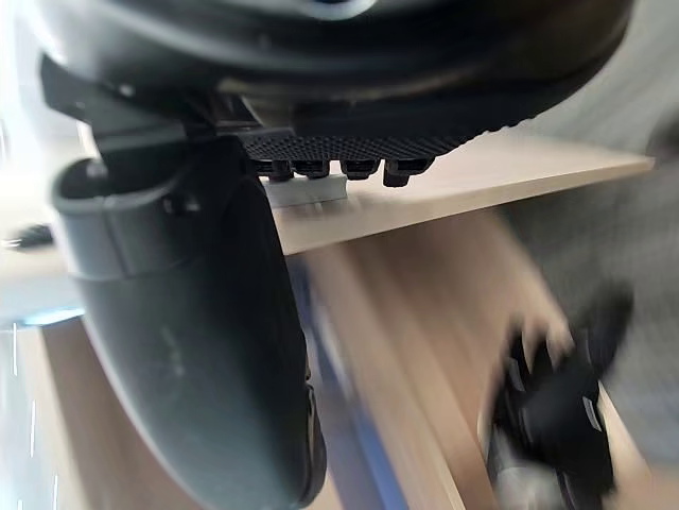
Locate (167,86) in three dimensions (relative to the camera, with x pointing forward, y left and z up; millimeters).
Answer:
(47, 26, 25)

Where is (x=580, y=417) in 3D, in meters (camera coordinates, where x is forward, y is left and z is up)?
(0.186, -0.137, -0.092)

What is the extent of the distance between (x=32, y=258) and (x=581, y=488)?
0.248 metres

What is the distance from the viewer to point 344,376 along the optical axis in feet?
1.803

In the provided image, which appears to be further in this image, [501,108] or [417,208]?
[417,208]

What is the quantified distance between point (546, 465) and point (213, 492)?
19.0 centimetres

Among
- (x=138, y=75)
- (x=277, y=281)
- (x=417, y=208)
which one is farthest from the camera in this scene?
(x=417, y=208)

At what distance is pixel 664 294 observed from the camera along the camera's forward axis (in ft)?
1.775

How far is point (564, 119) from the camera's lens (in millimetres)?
600

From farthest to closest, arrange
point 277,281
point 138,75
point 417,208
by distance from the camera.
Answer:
point 417,208 > point 277,281 > point 138,75

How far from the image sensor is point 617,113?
0.536 m

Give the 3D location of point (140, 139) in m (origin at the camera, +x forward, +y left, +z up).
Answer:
(0.048, 0.031, 0.018)

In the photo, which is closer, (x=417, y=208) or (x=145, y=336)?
(x=145, y=336)

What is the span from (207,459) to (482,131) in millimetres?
86

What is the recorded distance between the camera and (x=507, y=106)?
0.202ft

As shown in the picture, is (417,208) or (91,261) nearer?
(91,261)

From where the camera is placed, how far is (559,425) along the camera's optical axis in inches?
7.39

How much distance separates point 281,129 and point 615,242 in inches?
28.53

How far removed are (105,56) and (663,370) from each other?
831mm

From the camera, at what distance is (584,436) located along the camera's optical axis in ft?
0.606

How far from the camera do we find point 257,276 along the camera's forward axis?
60mm

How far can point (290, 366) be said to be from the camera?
0.228ft
